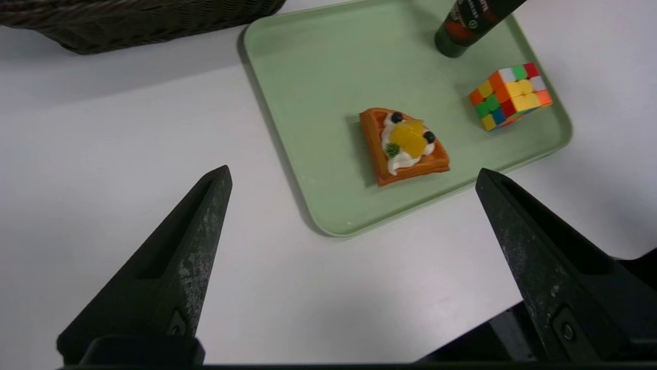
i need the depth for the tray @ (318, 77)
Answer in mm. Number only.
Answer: 387
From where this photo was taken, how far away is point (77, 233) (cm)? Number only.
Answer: 29.7
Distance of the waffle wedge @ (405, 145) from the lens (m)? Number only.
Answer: 0.332
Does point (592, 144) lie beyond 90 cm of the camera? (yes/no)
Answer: no
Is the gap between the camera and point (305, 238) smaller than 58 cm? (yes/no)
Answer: yes
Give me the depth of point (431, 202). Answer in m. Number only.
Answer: 0.366
